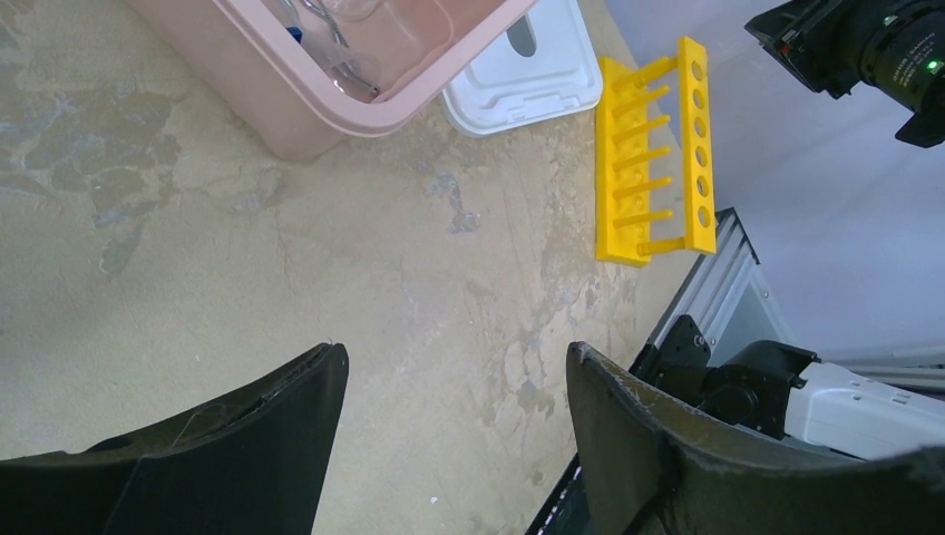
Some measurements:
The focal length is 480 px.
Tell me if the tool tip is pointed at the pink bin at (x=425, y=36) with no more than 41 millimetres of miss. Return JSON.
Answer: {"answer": false}
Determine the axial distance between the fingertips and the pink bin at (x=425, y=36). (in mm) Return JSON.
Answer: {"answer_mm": 335}
